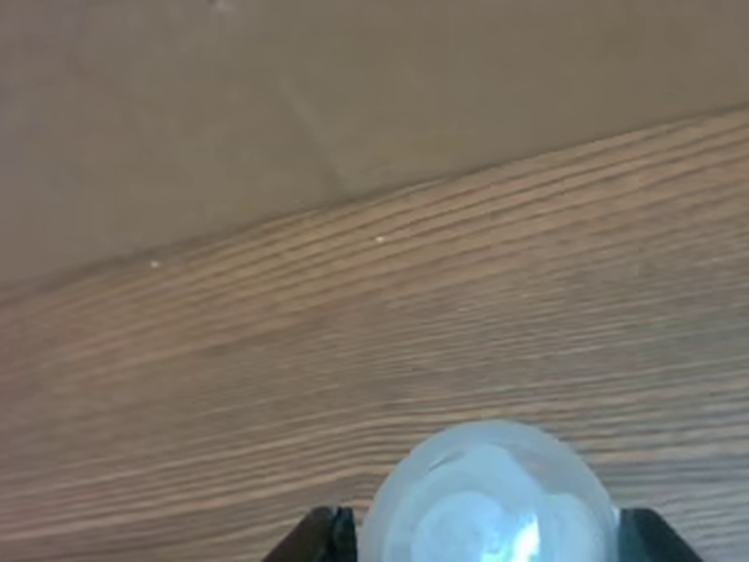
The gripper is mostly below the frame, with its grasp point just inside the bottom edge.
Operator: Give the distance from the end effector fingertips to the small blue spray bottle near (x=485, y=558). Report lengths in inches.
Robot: 0.1 in.
